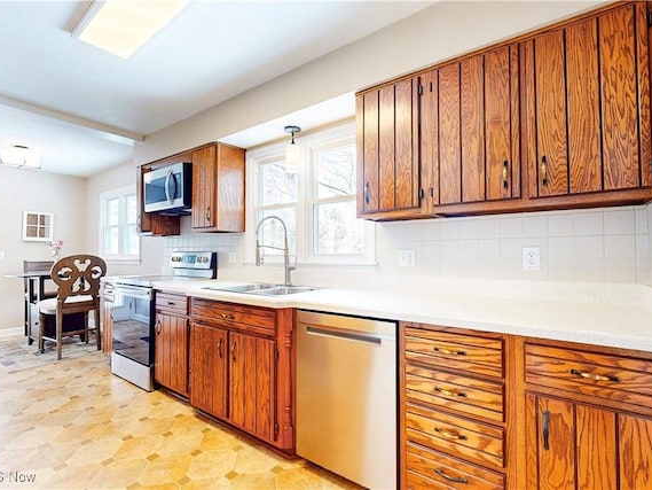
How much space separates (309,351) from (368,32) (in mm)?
1851

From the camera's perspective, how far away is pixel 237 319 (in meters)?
2.17

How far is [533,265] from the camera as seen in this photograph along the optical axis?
1.75m

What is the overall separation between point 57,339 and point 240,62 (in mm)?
3657

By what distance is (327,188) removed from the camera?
2.75 metres

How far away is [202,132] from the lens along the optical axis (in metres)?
3.25

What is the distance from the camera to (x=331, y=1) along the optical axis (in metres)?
1.82

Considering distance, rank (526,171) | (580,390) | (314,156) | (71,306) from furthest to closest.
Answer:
(71,306) → (314,156) → (526,171) → (580,390)

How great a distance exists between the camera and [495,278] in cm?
185

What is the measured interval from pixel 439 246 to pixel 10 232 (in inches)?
246

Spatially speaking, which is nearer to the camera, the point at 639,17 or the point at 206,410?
the point at 639,17

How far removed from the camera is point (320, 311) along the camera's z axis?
6.02 ft

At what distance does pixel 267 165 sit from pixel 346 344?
206 centimetres

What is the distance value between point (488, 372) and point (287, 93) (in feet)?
7.10

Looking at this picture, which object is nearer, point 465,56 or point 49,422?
point 465,56

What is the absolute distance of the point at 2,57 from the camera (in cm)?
241

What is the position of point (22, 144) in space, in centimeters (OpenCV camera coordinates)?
(-360, -120, 430)

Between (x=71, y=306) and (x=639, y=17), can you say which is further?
(x=71, y=306)

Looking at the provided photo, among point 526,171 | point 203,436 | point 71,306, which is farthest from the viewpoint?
point 71,306

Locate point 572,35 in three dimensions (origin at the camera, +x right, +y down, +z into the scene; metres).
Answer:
(1.03, -0.87, 1.42)

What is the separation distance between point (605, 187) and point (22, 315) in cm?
705

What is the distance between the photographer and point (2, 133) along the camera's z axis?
155 inches

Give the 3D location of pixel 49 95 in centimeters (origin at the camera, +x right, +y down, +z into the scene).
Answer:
(-227, -123, 297)
